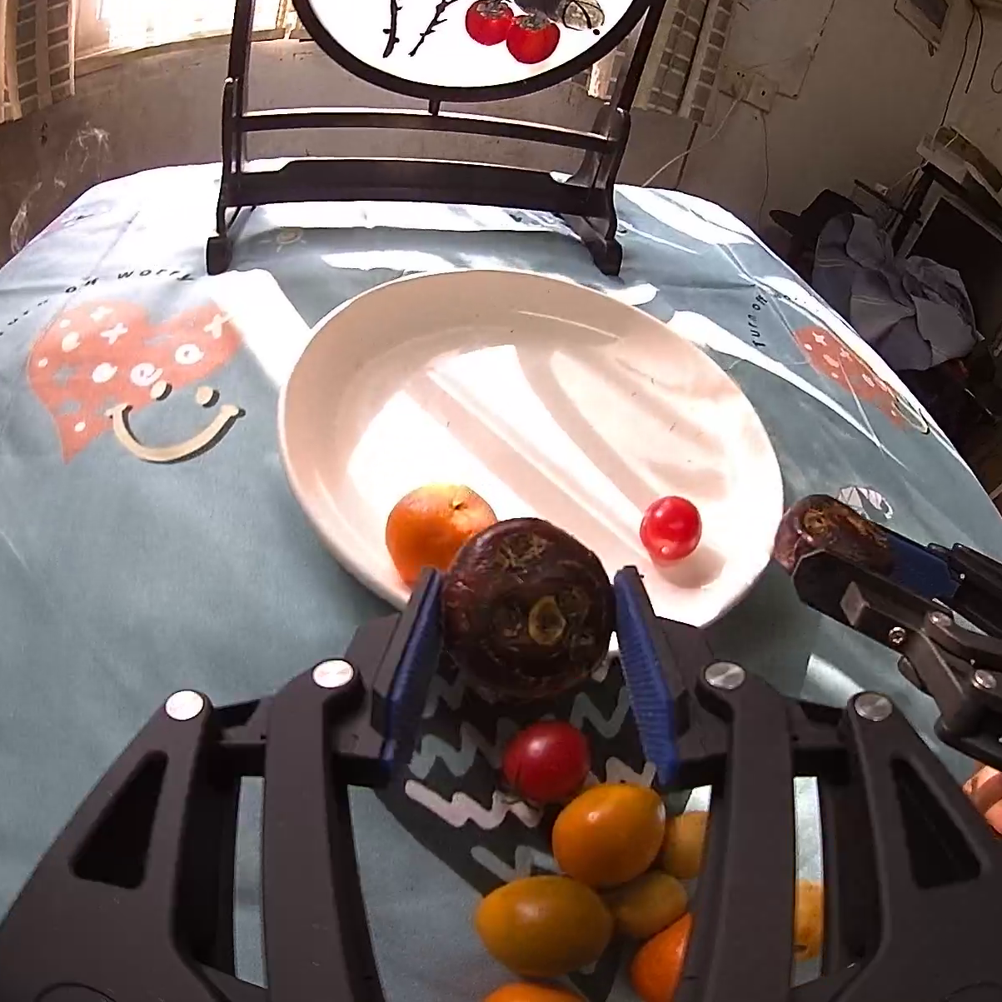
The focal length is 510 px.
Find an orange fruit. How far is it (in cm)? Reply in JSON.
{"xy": [432, 518], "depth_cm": 17.6}
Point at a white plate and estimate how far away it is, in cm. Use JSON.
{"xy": [534, 391], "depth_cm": 29.6}
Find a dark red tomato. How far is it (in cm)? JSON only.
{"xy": [548, 759], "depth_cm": 14.4}
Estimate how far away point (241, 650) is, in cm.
16.2
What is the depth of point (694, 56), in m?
0.745
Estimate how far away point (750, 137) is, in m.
1.030
